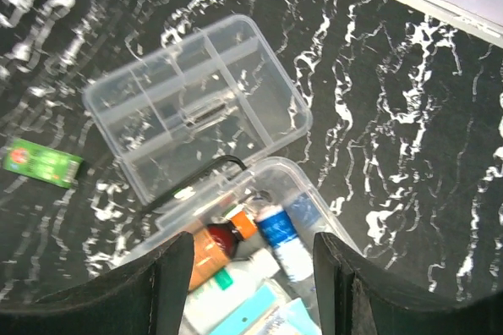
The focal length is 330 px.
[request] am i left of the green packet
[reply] no
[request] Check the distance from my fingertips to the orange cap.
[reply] Close to 7.3 in.
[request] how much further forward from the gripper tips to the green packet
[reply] Estimated 6.4 in.
